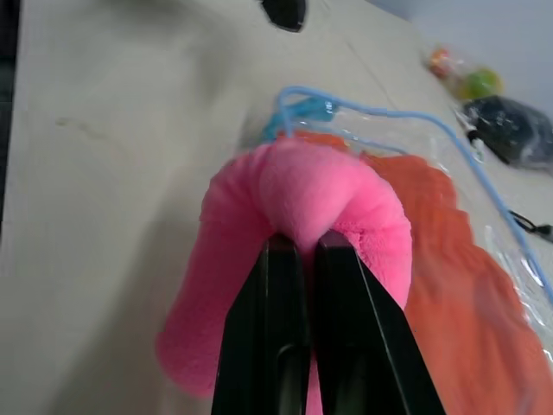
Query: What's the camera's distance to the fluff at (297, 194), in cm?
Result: 8.4 cm.
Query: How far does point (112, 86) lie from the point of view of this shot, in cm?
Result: 22.7 cm.
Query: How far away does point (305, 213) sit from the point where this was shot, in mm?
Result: 82 mm.
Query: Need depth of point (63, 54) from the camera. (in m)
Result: 0.223 m.
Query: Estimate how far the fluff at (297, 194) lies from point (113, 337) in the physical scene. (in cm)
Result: 10.4 cm.
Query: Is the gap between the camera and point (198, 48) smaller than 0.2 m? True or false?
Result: False.
